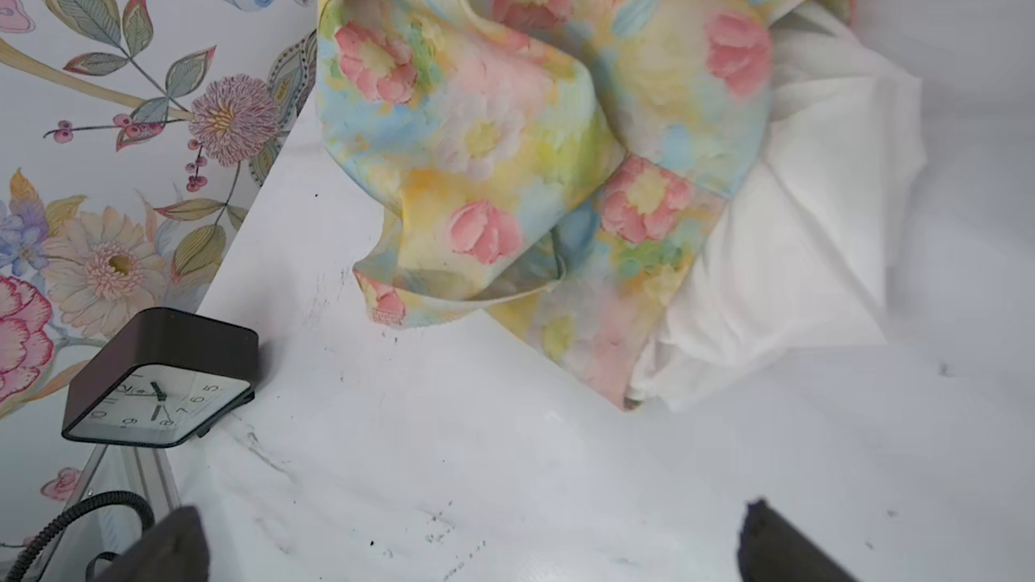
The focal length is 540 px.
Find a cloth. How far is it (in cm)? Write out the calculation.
Pixel: (546, 60)
Endpoints: (319, 40), (738, 188)
Size in pixels = sqrt((738 - 319)^2 + (188 - 40)^2) = 444 px
Real size ≈ 21.9 cm
Depth = focal length * real size / size in pixels = 540 * 21.9 / 444 = 26.6 cm
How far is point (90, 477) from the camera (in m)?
0.617
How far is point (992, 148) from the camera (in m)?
0.207
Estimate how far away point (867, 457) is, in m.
0.208
